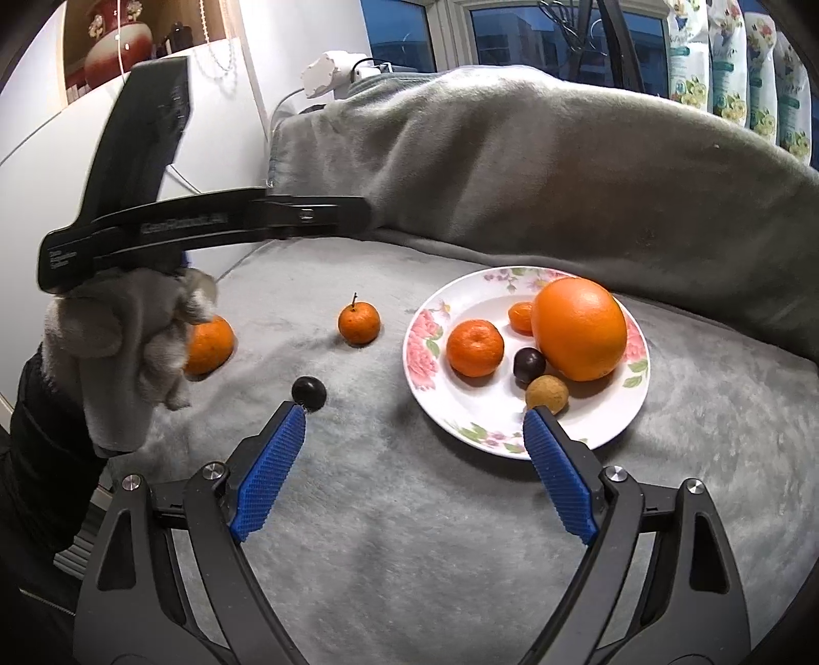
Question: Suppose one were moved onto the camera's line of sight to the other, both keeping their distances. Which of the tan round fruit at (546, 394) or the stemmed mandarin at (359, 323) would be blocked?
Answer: the stemmed mandarin

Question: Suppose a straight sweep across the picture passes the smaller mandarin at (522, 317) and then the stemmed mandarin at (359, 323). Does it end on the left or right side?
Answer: left

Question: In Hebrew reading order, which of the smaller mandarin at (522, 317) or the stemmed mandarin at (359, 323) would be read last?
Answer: the stemmed mandarin

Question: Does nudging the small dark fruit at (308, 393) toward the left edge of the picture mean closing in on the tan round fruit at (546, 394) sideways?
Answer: no

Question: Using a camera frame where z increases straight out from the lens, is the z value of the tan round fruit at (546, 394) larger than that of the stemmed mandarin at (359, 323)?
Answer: no

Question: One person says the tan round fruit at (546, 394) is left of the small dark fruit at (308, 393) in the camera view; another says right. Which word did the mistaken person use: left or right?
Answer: left

